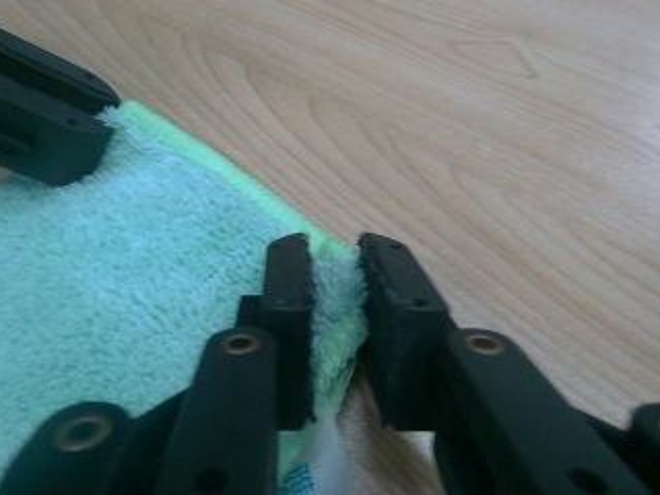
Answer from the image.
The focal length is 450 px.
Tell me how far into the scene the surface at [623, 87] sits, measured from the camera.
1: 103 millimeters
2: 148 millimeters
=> 2
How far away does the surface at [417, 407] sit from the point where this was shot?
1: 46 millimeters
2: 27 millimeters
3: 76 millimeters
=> 3
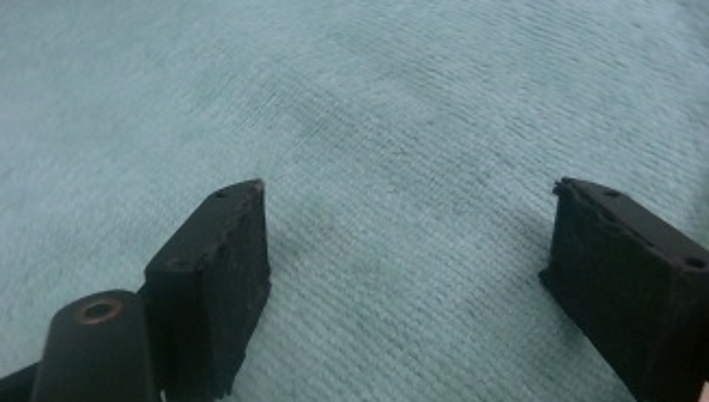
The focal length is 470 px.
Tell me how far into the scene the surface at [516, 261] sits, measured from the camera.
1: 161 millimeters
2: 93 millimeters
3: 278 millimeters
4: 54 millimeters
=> 2
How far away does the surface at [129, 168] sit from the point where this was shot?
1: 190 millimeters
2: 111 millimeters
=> 2
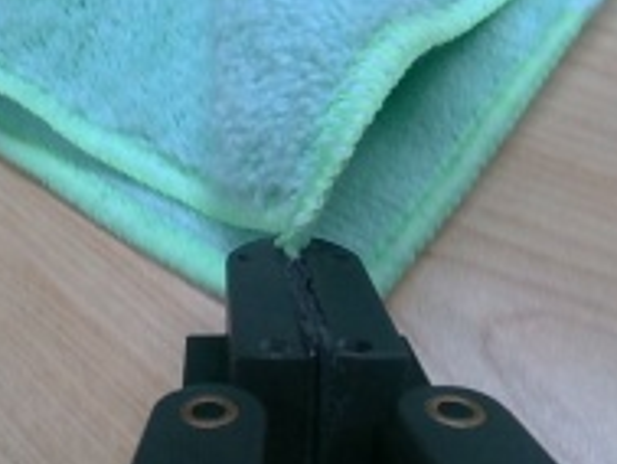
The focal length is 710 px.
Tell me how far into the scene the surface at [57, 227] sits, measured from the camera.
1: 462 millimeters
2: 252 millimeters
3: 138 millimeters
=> 3
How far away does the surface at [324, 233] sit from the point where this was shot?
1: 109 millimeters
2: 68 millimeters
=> 1
